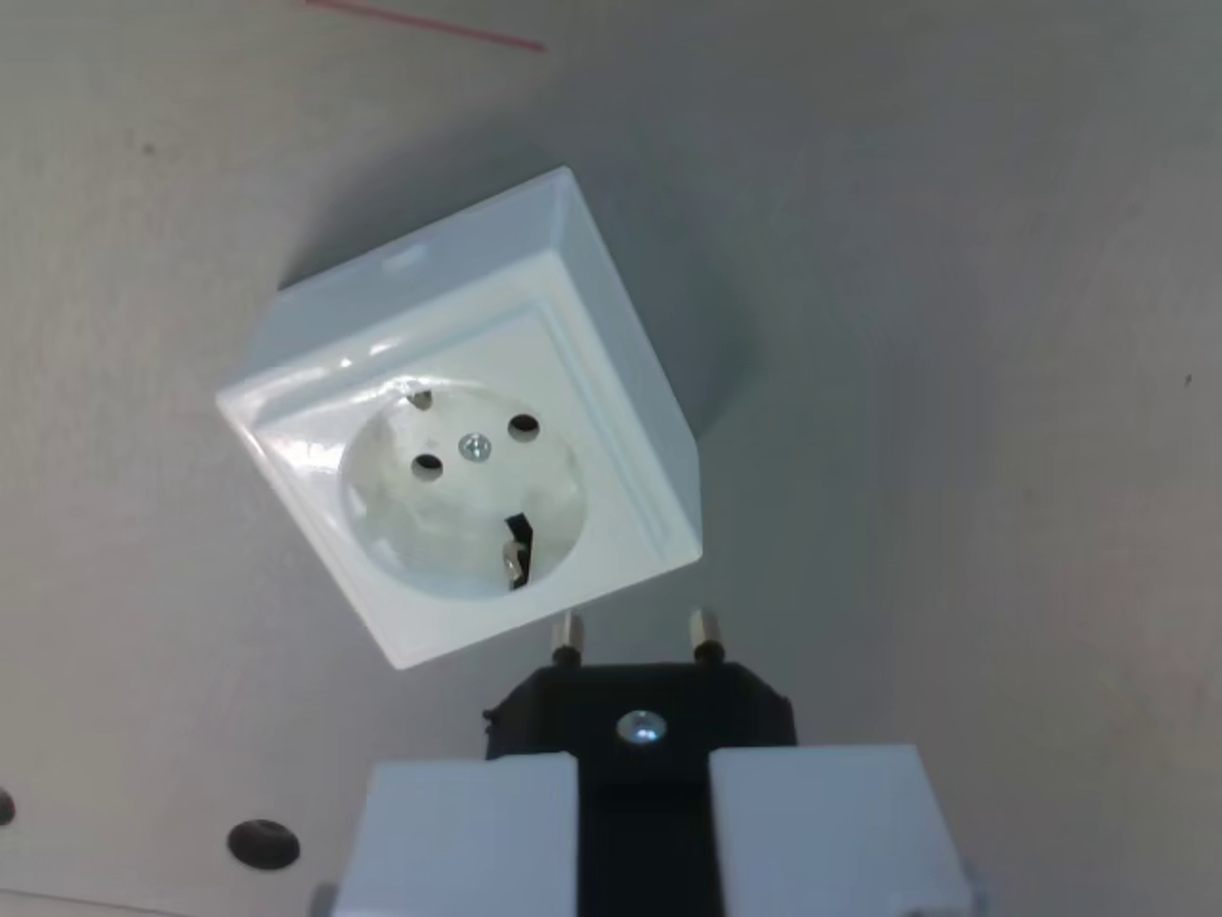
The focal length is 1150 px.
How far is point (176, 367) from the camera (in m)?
0.232
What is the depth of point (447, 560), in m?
0.203
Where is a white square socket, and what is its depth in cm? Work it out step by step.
Position in the image: (451, 402)
Opposite edges: (378, 248), (543, 616)
Size in the image = √((543 − 378)² + (616 − 248)²) = 403 px
True size ≈ 7.4 cm
Depth = focal length × true size / size in the image = 1150 × 7.4 / 403 = 21.1 cm
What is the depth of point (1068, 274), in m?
0.224
